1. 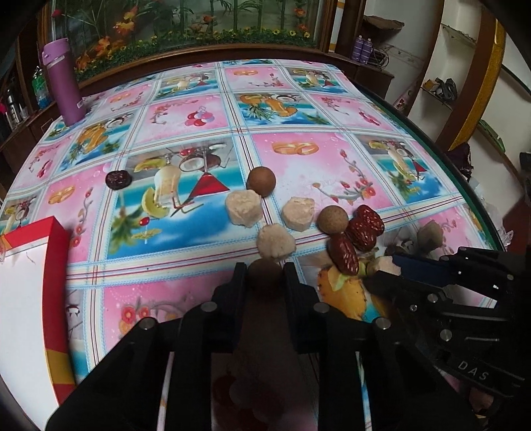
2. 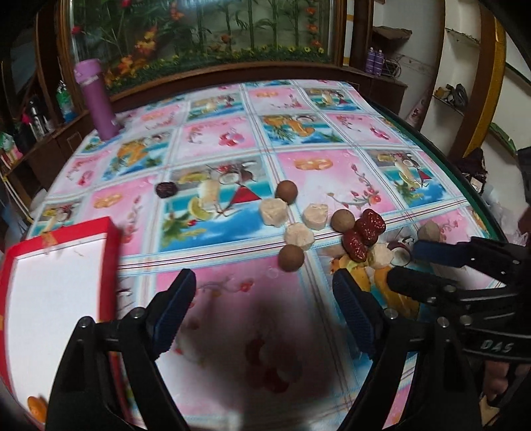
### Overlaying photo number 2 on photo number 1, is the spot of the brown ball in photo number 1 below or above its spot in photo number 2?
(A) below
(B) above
B

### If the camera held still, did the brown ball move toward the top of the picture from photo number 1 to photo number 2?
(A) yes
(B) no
B

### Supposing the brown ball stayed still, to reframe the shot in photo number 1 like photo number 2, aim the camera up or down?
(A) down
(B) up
B

